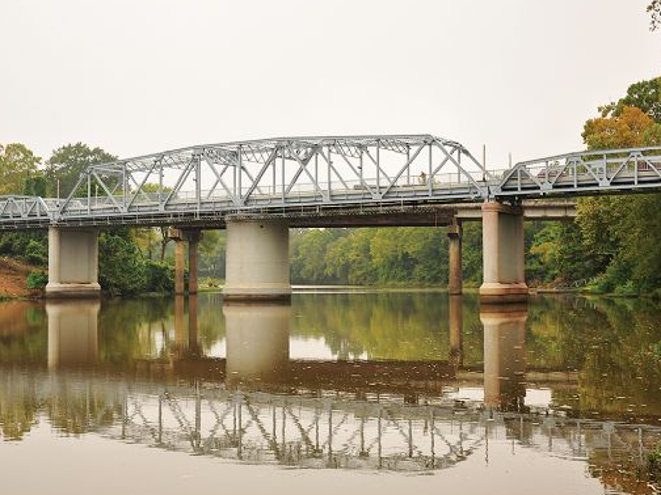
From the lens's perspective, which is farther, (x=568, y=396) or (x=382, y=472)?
(x=568, y=396)

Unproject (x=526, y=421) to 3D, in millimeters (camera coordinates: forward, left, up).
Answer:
(16894, -3664, -3250)

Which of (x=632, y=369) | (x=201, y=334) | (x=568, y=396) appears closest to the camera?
(x=568, y=396)

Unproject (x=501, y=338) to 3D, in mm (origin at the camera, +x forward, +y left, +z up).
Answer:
(36091, -6838, -3644)

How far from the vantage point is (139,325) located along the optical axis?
46218 millimetres

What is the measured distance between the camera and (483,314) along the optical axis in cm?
5319

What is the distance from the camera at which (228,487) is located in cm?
1208

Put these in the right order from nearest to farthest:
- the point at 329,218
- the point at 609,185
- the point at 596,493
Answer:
the point at 596,493, the point at 609,185, the point at 329,218

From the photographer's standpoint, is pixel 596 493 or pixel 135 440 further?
pixel 135 440

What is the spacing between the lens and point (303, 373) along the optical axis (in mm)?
24297

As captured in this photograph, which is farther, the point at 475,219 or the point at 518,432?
the point at 475,219

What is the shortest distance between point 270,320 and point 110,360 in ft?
74.3

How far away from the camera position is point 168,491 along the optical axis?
11.9 m

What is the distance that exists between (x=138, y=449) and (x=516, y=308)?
158 feet

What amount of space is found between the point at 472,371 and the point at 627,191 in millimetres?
36642

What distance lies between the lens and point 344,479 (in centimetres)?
1265

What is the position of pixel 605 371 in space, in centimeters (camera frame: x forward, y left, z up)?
(2457, -745, -336)

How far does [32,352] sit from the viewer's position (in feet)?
99.8

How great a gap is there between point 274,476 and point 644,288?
66.6m

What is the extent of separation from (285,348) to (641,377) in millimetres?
13394

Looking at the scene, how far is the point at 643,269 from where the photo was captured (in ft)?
216

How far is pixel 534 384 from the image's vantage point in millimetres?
21998

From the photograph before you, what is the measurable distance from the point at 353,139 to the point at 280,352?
46432mm
